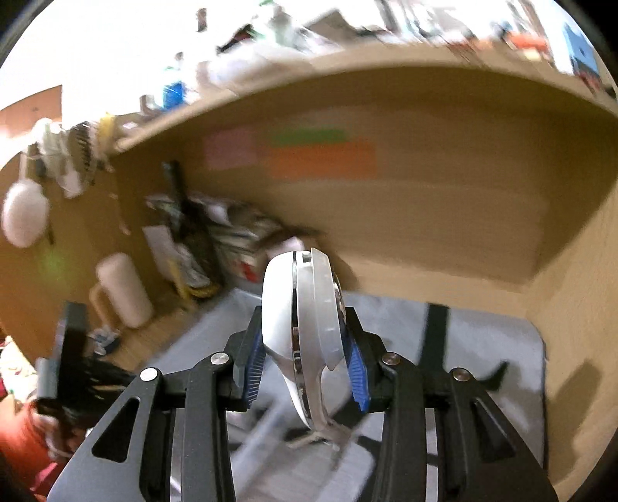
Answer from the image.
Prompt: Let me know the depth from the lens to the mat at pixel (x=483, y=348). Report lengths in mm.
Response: About 257 mm.

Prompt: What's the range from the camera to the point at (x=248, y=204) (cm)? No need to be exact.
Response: It's roughly 51 cm from the lens.

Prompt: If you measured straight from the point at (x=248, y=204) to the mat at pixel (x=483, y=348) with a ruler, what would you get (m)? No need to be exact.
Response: I get 0.52 m.

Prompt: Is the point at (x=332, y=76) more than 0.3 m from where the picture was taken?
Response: nope

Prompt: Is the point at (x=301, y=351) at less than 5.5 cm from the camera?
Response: nope

